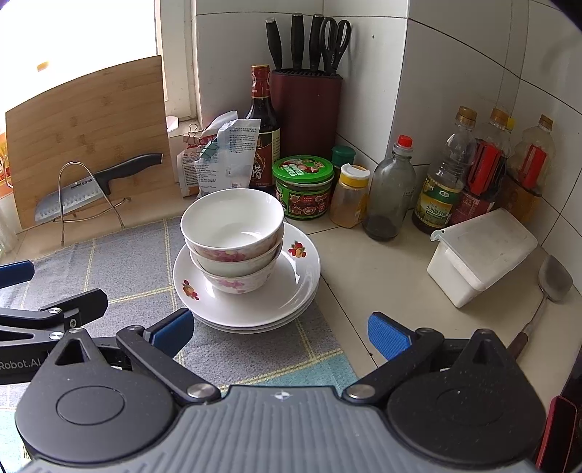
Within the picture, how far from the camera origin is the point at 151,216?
45.9 cm

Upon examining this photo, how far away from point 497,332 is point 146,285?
1.713ft

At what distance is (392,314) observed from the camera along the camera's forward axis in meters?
0.33

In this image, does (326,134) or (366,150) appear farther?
(326,134)

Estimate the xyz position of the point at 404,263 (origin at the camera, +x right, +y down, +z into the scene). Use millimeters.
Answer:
(192, 23, 392)

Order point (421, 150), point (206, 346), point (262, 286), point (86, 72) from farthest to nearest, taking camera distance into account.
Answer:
point (86, 72), point (421, 150), point (262, 286), point (206, 346)

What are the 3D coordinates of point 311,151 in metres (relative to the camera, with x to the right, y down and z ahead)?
(0.057, -0.182, 0.485)

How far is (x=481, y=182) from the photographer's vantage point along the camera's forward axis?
356 millimetres

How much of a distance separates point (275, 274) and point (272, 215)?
86 mm

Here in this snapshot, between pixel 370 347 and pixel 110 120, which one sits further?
pixel 110 120

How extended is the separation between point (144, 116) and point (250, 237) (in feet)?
0.98

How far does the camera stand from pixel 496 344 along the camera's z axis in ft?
0.21

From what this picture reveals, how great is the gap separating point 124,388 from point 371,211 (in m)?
0.41

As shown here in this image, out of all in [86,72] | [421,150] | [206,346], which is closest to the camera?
[206,346]

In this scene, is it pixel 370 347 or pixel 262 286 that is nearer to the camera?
pixel 370 347

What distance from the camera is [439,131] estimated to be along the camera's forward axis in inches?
13.94

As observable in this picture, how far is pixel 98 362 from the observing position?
57mm

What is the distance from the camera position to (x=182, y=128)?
0.51m

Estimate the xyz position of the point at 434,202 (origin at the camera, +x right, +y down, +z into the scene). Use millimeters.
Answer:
(256, -78, 397)

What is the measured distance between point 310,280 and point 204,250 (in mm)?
132

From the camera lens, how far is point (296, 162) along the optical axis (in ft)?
1.48

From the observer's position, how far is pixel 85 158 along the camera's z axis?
365 mm

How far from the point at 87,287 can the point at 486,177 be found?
66.7 cm
